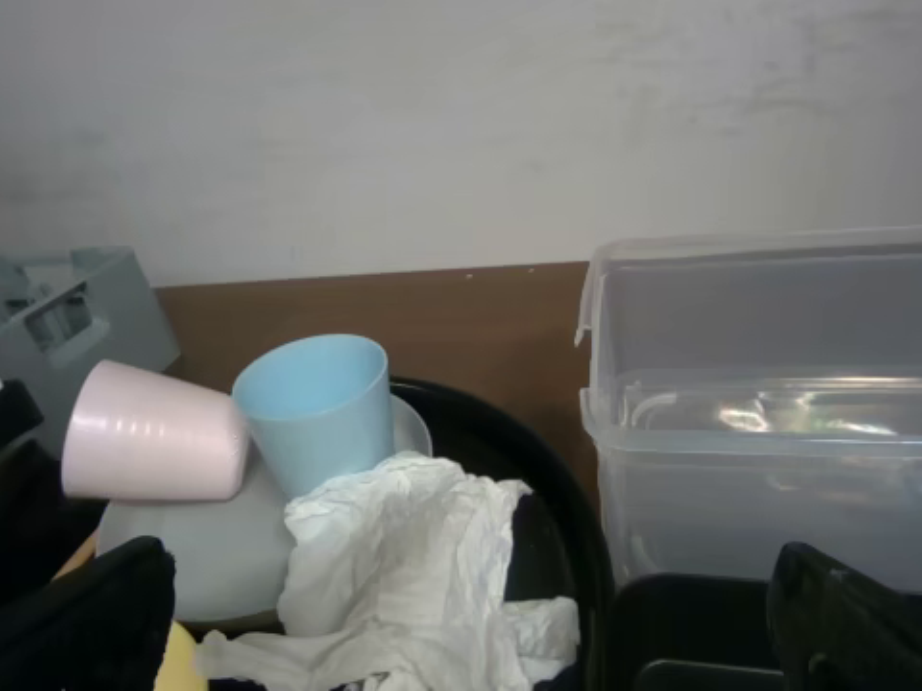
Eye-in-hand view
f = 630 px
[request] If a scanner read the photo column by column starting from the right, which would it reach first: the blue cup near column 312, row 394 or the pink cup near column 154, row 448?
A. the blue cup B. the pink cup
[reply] A
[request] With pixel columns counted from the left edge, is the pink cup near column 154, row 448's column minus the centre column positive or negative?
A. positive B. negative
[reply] B
